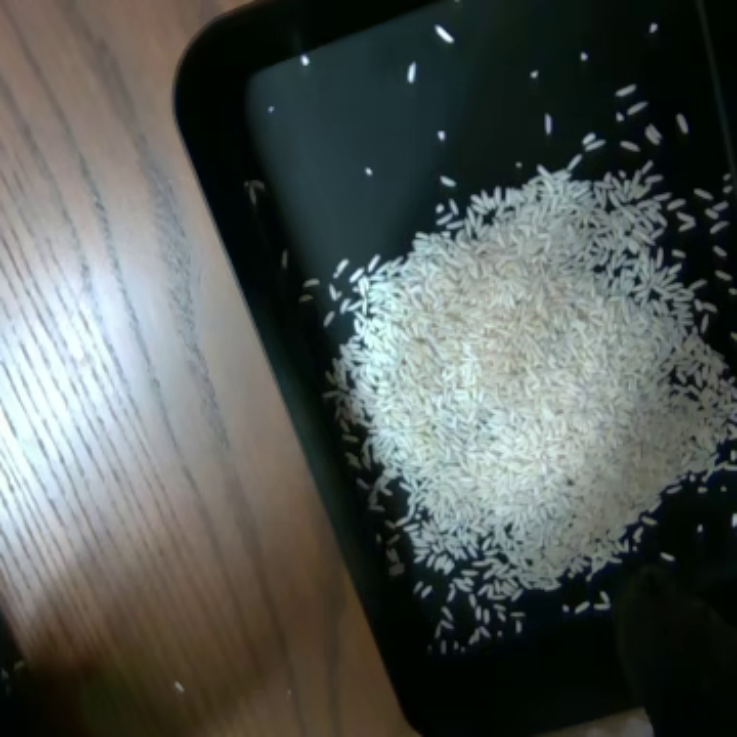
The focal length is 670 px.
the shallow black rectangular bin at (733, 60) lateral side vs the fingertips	Right.
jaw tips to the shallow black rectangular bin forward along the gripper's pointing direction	7 in.
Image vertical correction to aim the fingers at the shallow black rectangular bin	Up.
